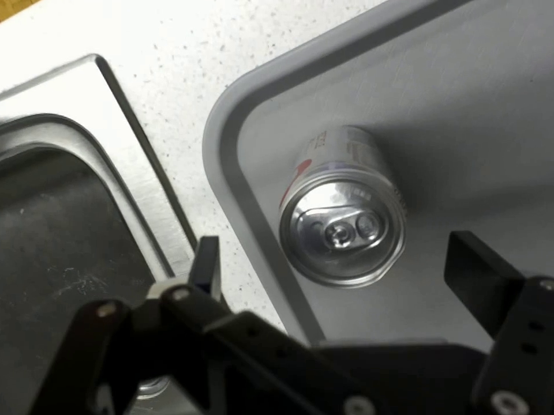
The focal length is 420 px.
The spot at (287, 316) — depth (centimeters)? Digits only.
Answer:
31
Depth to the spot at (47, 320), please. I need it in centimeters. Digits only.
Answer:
36
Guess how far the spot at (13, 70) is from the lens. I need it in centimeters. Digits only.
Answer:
28
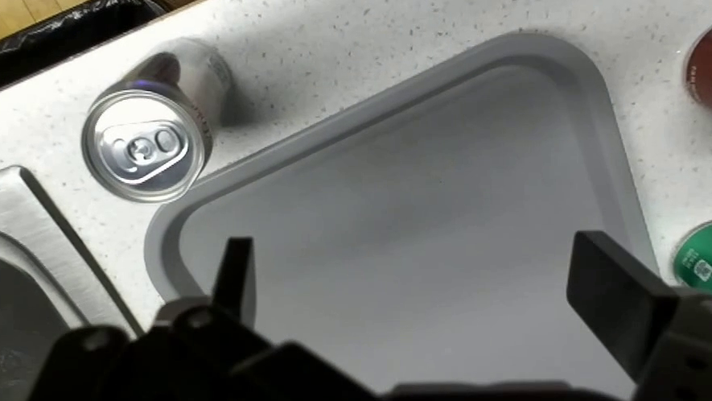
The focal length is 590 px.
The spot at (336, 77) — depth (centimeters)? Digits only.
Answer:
35
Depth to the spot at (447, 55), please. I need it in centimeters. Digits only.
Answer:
35
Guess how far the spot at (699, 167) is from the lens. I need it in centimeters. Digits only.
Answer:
40
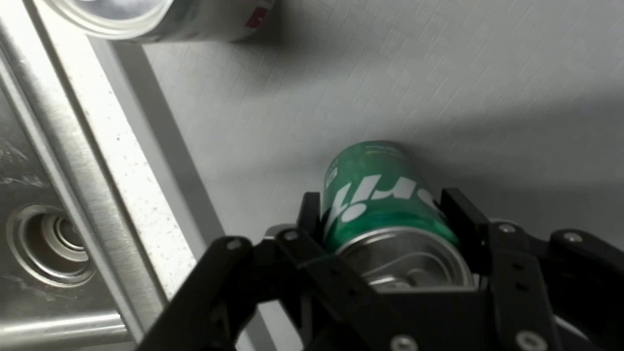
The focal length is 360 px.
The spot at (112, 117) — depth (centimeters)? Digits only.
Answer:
23
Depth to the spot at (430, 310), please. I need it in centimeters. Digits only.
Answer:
9
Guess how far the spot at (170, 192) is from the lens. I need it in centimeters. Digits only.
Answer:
23
